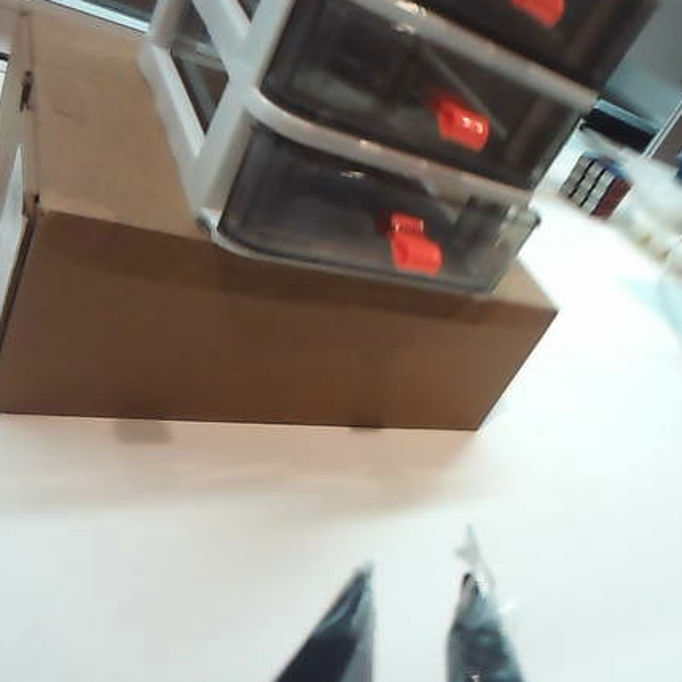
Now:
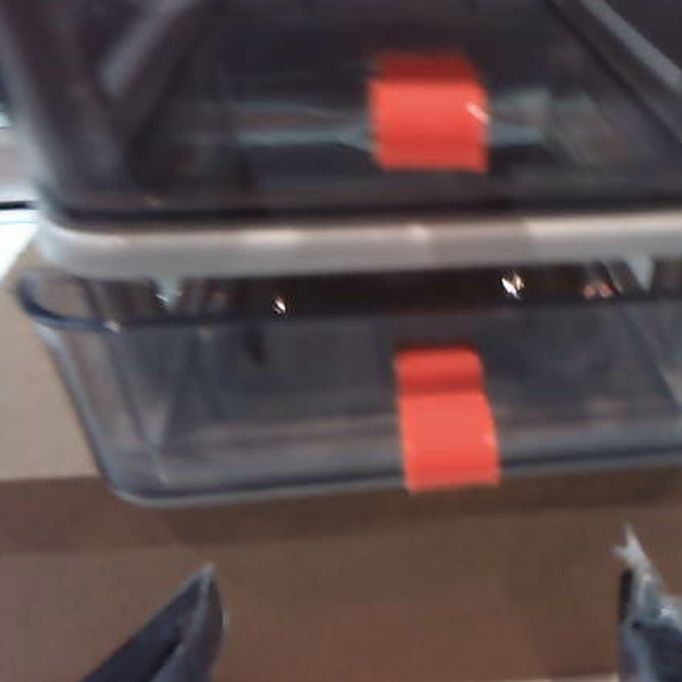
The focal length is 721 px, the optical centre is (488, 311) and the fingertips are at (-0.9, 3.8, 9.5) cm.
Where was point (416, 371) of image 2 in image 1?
[400, 223]
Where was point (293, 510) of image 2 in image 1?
[288, 283]
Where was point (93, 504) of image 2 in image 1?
[186, 256]
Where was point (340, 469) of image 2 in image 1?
[345, 258]
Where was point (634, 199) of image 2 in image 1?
[494, 176]
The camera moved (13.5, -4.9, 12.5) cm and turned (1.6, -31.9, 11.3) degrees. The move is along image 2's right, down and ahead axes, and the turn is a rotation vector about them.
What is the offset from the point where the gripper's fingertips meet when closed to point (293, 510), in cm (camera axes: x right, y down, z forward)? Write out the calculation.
In image 1: (288, 283)
Lens distortion: small
Without the rotation = (288, 283) rotated by (-1.6, 31.9, -11.3) degrees = (698, 303)
Shift in x = 698 - 293 = 405 px
Pixels from centre = 698 - 488 = 210 px
Depth = (focal length * move right - pixels from centre * move ahead) / shift = (721 * 13.5 - 210 * 12.5) / 405 = (9733.5 - 2625) / 405 = 7108.5 / 405 = 17.6 cm
Right of the camera = (x - centre x) * depth / focal length = (293 - 488) * 17.6 / 721 = -4.8 cm
Down from the camera = (y - centre y) * depth / focal length = (510 - 311) * 17.6 / 721 = 4.9 cm
From the fingertips = (right, down, depth) - fingertips = (-4.8, 4.9, 17.6) - (-0.9, 3.8, 9.5) = (-3.9, 1.1, 8.1) cm
Would closing now pinch that exact spot? no
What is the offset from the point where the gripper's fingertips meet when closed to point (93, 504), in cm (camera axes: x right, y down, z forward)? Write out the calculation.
In image 1: (186, 256)
Lens distortion: small
Without the rotation = (186, 256) rotated by (-1.6, 31.9, -11.3) degrees = (599, 297)
Shift in x = 599 - 93 = 506 px
Pixels from centre = 599 - 488 = 111 px
Depth = (focal length * move right - pixels from centre * move ahead) / shift = (721 * 13.5 - 111 * 12.5) / 506 = (9733.5 - 1387.5) / 506 = 8346 / 506 = 16.5 cm
Right of the camera = (x - centre x) * depth / focal length = (93 - 488) * 16.5 / 721 = -9.0 cm
Down from the camera = (y - centre y) * depth / focal length = (504 - 311) * 16.5 / 721 = 4.4 cm
From the fingertips = (right, down, depth) - fingertips = (-9.0, 4.4, 16.5) - (-0.9, 3.8, 9.5) = (-8.1, 0.6, 7.0) cm
Would closing now pinch that exact spot? no
